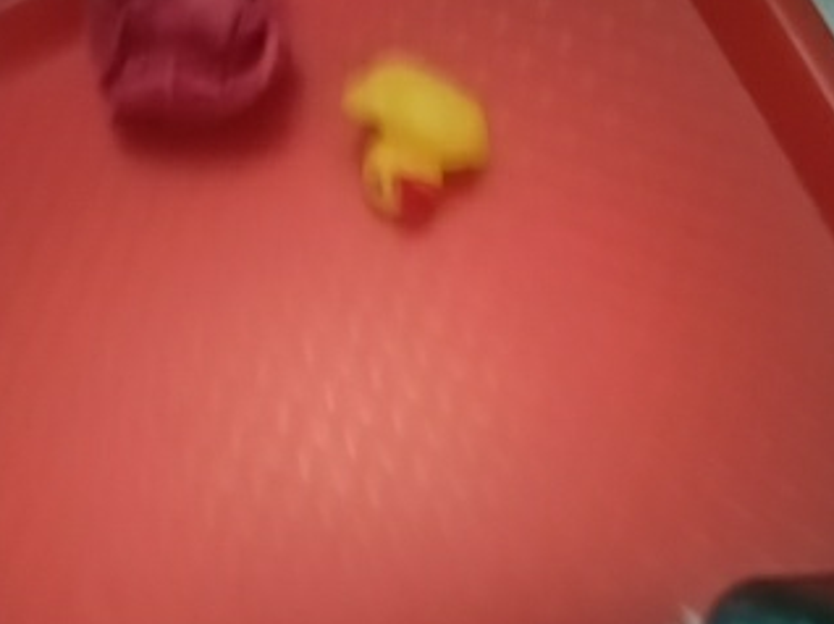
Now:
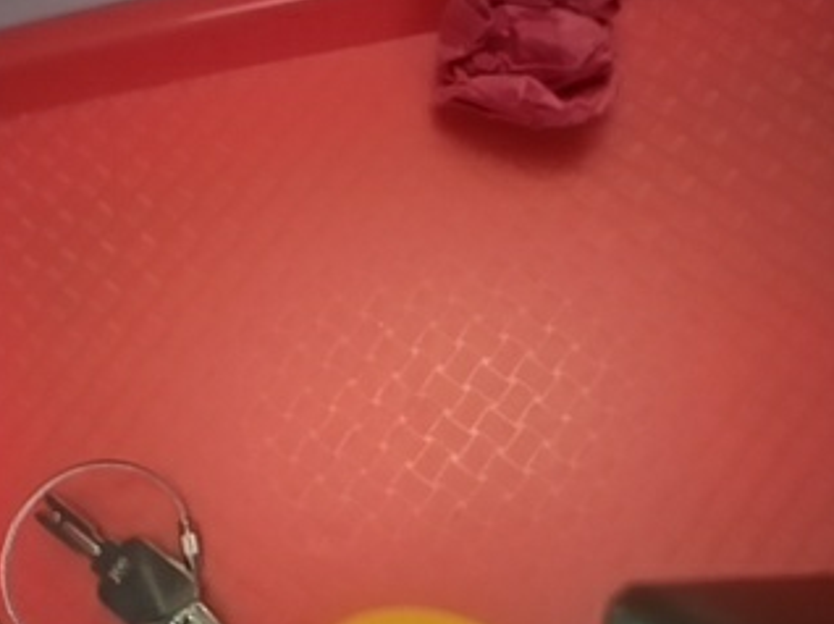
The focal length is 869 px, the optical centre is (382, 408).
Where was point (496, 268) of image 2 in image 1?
[218, 266]
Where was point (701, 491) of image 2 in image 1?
[499, 438]
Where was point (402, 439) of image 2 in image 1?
[166, 477]
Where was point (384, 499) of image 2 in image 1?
[163, 548]
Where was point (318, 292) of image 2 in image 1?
[36, 346]
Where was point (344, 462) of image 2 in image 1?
[110, 521]
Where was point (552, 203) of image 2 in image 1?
[259, 181]
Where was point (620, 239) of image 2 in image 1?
[340, 198]
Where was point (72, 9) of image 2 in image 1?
out of view
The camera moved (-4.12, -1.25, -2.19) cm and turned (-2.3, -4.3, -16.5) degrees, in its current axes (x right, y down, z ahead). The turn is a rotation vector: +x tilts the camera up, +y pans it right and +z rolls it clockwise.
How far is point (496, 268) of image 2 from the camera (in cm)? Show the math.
Match in image 1: (218, 266)
Lens distortion: small
With the camera's turn undone = (218, 266) rotated by (2.3, 4.3, 16.5) degrees = (335, 200)
Parallax in x = 335 - 496 = -161 px
Pixels from centre = 335 - 382 = -47 px
Depth = (focal length * move right - pixels from centre * move ahead) / parallax = (869 * (-4.12) - (-47) * (-2.19)) / (-161) = (-3580.28 - 102.93) / (-161) = -3683.21 / (-161) = 22.9 cm
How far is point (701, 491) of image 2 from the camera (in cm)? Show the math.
Match in image 1: (499, 438)
Lens distortion: small
With the camera's turn undone = (499, 438) rotated by (2.3, 4.3, 16.5) degrees = (557, 445)
Parallax in x = 557 - 701 = -144 px
Pixels from centre = 557 - 382 = 175 px
Depth = (focal length * move right - pixels from centre * move ahead) / parallax = (869 * (-4.12) - 175 * (-2.19)) / (-144) = (-3580.28 - (-383.25)) / (-144) = -3197.03 / (-144) = 22.2 cm
